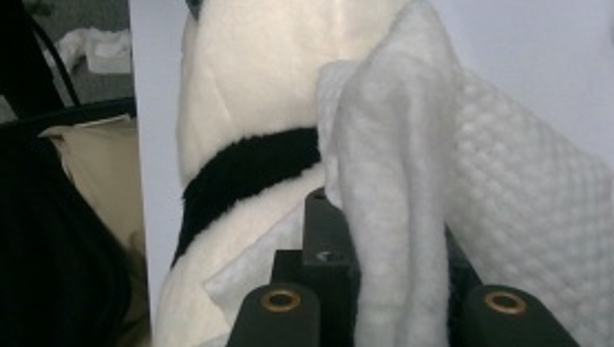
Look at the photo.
Camera distance of the spot at pixel x=96, y=200?
(1) 9 centimetres (2) 18 centimetres (3) 39 centimetres (4) 82 centimetres
(3)
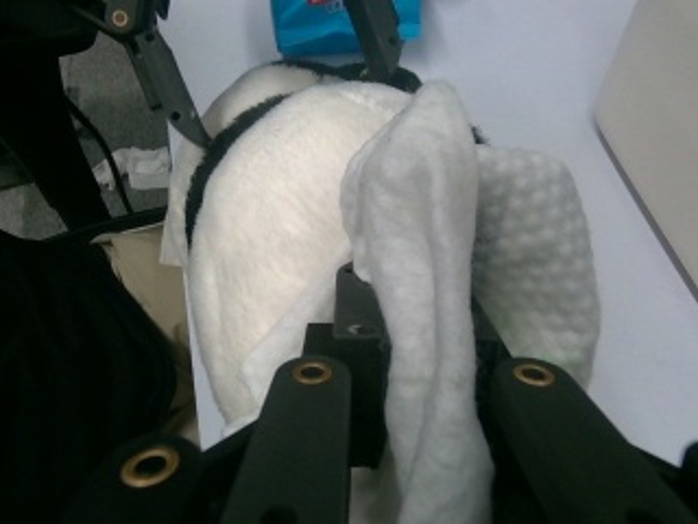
Camera distance of the white wipe at pixel x=430, y=252?
(1) 8 centimetres (2) 15 centimetres
(1)
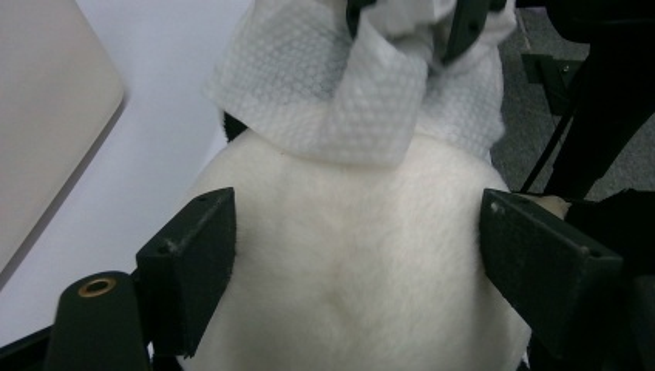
Camera distance of the wipe at pixel x=348, y=108?
(1) 5 centimetres (2) 11 centimetres
(2)
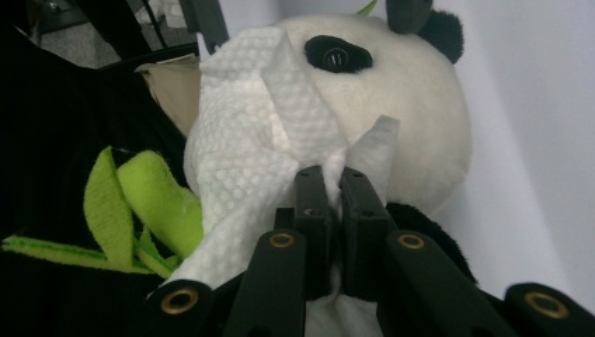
Camera distance of the spot at pixel x=83, y=271?
(1) 18 centimetres (2) 28 centimetres
(2)
